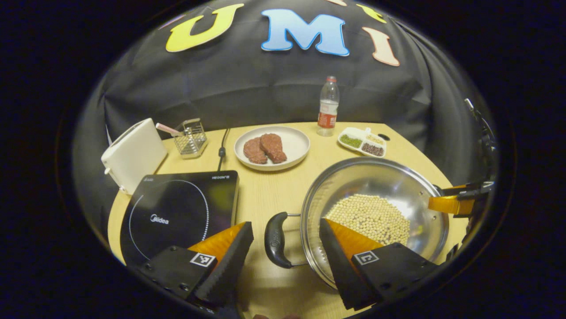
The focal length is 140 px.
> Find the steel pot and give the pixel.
column 376, row 181
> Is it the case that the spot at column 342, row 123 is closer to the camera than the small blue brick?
This image doesn't seem to have a small blue brick in it.
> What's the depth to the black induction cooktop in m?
0.177 m.
